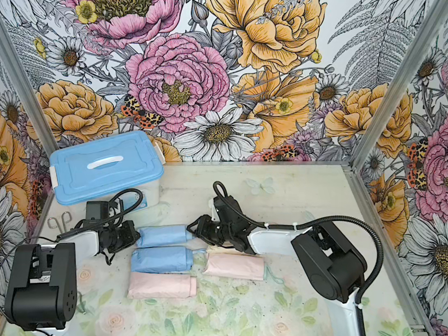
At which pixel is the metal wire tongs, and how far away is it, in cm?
(65, 212), 107.9 cm
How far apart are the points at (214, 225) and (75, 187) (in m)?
0.43
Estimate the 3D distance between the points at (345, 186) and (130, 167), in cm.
79.7
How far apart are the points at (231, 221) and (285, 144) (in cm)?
54.5
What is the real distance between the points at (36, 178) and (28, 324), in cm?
73.4
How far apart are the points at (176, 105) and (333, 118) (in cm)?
56.7
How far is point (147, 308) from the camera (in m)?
0.88
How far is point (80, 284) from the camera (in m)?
0.92
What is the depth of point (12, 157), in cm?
96.1
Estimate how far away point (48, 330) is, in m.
0.52
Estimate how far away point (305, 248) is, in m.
0.56
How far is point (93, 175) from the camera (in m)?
0.97
